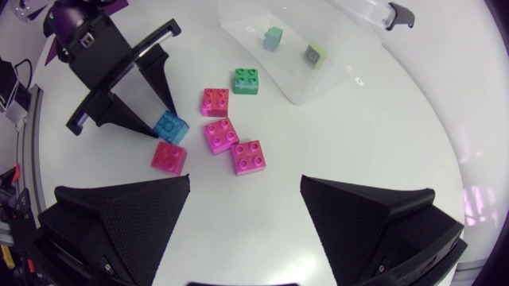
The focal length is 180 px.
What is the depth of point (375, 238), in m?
0.039
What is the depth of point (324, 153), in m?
0.223
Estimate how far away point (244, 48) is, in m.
0.287
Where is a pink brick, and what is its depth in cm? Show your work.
Pixel: (219, 131)
Edges: (216, 122), (227, 149)
Apparent span = √((227 − 216)² + (149 − 122)²) = 29 px
Actual span ≈ 3.4 cm
Distance from the camera = focal length × actual span ÷ apparent span = 180 × 3.4 ÷ 29 = 21.1 cm
